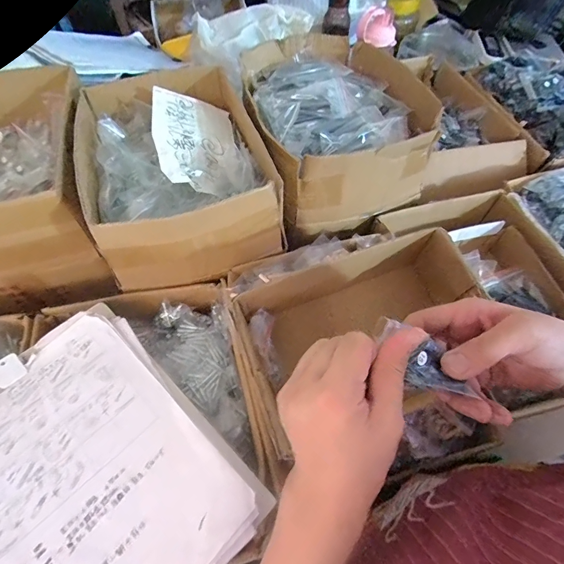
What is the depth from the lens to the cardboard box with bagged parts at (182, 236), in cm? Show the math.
Edges: (179, 68), (179, 286)
Physical size across the line of sight ~ 32.7 cm
Size in pixels = 286 - 68 = 218 px
Focal length ~ 350 px
Depth = focal length * physical size / size in pixels = 350 * 32.7 / 218 = 52.5 cm
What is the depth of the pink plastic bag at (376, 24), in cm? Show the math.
Edges: (376, 6), (377, 48)
Physical size across the line of sight ~ 10.2 cm
Size in pixels = sqrt((377 - 376)**2 + (48 - 6)**2) = 42 px
Depth = focal length * physical size / size in pixels = 350 * 10.2 / 42 = 85.0 cm
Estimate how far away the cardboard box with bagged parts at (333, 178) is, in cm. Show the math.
Edges: (294, 36), (356, 229)
Physical size across the line of sight ~ 35.7 cm
Size in pixels = sqrt((356 - 294)**2 + (229 - 36)**2) = 203 px
Depth = focal length * physical size / size in pixels = 350 * 35.7 / 203 = 61.6 cm
